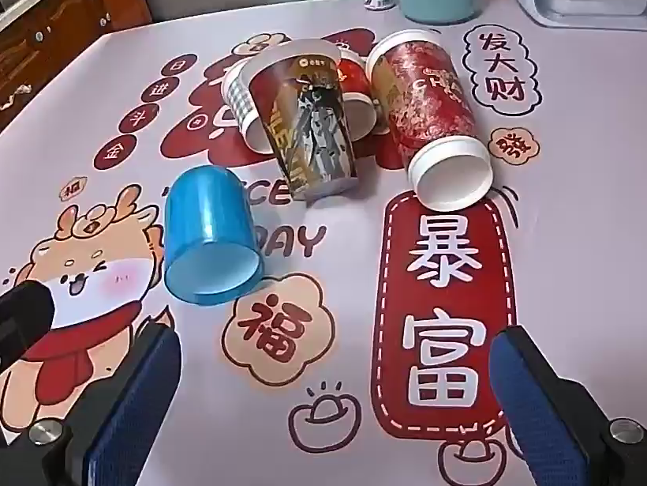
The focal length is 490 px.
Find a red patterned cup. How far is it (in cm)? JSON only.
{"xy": [412, 72], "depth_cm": 40.3}
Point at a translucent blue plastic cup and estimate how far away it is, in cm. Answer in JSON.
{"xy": [215, 265], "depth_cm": 33.9}
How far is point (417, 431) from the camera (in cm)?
26.5
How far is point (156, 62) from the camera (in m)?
0.699
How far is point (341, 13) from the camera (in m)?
0.709
